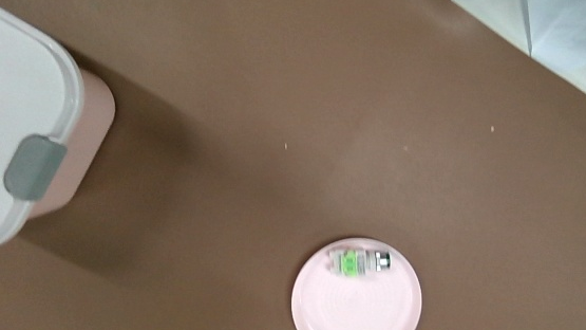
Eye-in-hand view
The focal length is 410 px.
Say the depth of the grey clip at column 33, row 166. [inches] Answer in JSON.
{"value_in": 15.6}

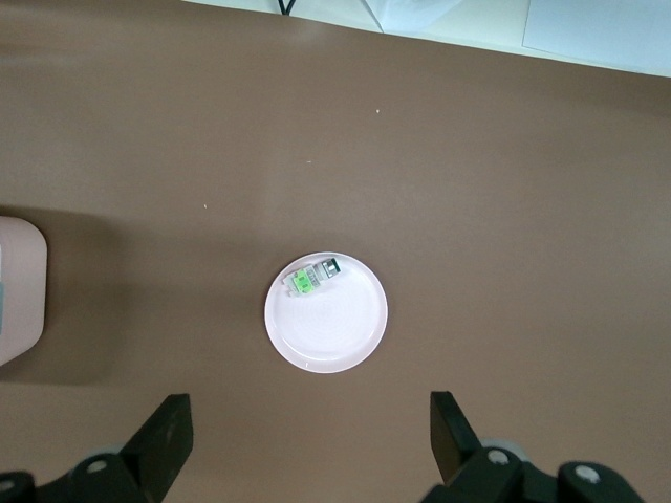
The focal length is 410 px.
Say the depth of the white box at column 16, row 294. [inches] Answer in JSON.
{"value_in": 19.8}

